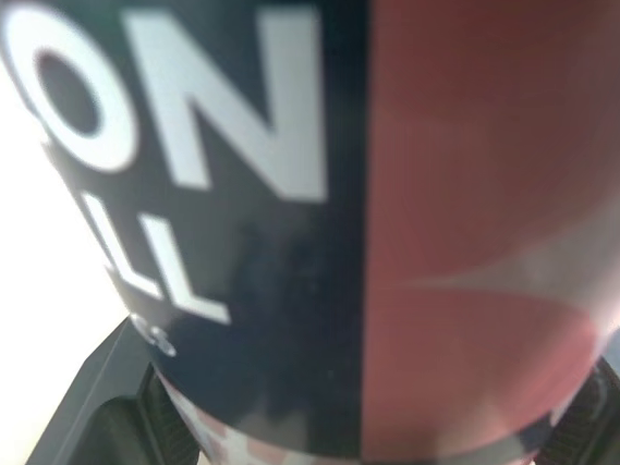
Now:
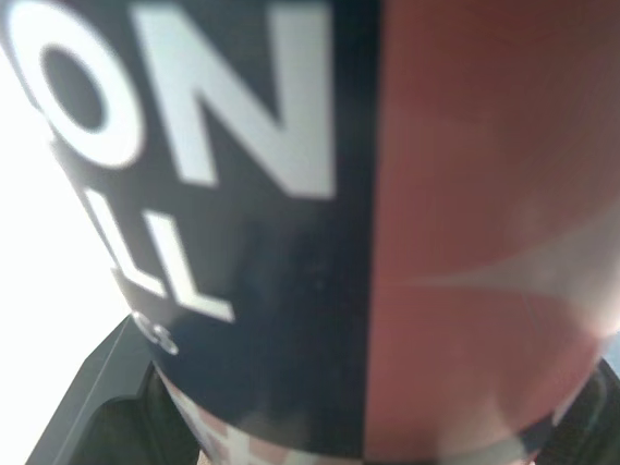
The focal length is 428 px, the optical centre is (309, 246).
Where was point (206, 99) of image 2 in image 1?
moved
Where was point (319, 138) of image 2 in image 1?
moved
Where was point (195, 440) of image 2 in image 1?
on the gripper
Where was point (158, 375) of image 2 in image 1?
on the gripper
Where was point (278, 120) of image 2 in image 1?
moved
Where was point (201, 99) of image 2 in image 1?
moved
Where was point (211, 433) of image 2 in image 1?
on the gripper
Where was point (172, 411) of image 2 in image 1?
on the gripper
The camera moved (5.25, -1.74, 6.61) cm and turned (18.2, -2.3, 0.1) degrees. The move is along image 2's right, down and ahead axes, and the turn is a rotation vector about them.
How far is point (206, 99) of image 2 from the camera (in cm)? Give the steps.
Match in image 1: it moved, so can't triangulate
Estimated depth ≈ 3.6 cm
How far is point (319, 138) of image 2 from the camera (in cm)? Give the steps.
Match in image 1: it moved, so can't triangulate
Estimated depth ≈ 3.6 cm
